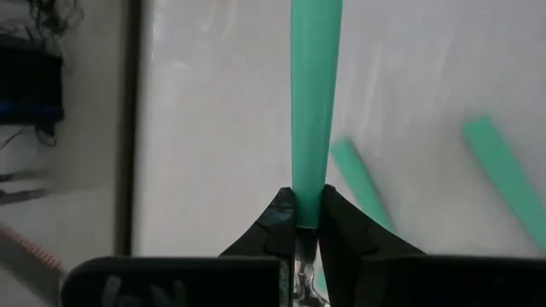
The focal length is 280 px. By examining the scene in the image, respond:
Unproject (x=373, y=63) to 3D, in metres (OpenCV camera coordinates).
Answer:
(0.086, -0.081, 0.242)

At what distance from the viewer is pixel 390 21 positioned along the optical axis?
0.765 feet

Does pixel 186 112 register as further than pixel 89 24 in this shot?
No

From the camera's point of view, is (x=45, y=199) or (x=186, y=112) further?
(x=45, y=199)

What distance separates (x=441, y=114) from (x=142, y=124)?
1.170ft

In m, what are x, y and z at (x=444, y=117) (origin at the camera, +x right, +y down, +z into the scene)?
(0.137, -0.031, 0.221)

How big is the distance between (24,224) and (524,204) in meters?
3.280

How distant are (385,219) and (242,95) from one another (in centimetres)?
19.1

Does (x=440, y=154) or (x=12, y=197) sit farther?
(x=12, y=197)

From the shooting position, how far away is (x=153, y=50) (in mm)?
363

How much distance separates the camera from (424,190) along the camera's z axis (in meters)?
0.231

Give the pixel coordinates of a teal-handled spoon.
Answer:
(315, 101)

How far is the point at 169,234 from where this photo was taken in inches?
14.75

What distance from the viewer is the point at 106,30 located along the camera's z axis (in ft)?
5.674

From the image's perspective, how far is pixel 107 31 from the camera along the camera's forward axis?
5.662 feet

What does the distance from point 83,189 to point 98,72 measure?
0.837 m

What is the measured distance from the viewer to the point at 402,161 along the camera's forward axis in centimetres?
23.8

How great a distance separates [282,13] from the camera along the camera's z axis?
0.908 feet
